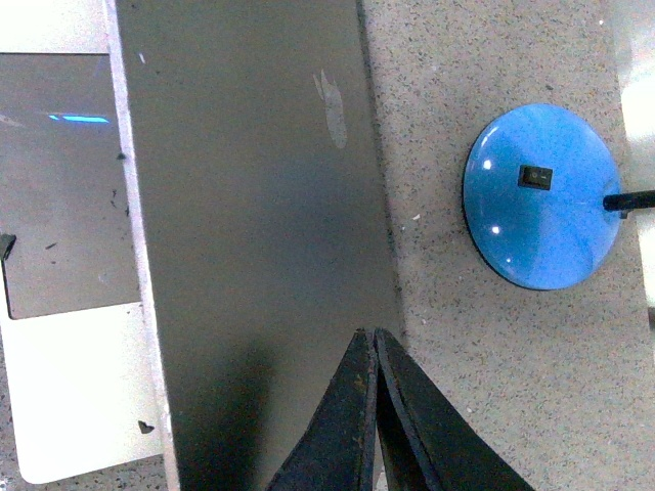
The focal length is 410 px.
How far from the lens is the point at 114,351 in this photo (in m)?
0.218

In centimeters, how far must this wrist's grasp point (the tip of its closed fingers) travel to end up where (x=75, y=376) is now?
18.5

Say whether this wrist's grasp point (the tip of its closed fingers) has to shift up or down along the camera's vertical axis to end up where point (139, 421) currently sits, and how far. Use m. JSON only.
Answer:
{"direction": "down", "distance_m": 0.071}

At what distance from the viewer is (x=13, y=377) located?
204 millimetres

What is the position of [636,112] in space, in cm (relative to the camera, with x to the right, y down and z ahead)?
(26.3, -11.8, 34.4)

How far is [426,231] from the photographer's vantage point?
28.2 centimetres

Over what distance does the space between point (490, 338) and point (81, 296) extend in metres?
0.264

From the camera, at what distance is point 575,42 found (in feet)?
1.094

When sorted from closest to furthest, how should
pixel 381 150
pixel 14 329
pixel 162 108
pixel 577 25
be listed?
pixel 162 108 → pixel 14 329 → pixel 381 150 → pixel 577 25

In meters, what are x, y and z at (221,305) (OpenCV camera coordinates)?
(-0.022, 0.011, 0.084)

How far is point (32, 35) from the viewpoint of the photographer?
0.213 meters

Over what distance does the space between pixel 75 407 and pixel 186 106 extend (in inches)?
7.86

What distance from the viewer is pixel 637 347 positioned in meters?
0.338

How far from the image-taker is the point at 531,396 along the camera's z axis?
30.3cm

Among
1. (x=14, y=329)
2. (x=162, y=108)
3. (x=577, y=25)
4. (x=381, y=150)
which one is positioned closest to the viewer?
(x=162, y=108)

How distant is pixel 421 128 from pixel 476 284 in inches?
4.66

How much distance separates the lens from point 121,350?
0.219 meters

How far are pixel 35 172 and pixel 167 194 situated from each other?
0.184 meters

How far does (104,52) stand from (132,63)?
18.8cm

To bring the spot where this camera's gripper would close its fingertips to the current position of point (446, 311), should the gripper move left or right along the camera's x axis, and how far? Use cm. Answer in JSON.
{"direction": "right", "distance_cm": 7.5}

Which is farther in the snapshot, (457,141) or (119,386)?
(457,141)

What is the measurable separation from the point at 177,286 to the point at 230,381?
23 millimetres

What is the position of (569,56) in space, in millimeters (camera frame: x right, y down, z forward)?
(198, -159, 330)

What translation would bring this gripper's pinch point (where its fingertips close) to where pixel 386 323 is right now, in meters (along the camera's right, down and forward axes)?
(0.027, 0.021, 0.141)

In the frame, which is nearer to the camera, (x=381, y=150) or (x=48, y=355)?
(x=48, y=355)

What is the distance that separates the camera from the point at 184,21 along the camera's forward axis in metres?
0.085

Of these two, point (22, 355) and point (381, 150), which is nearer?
point (22, 355)
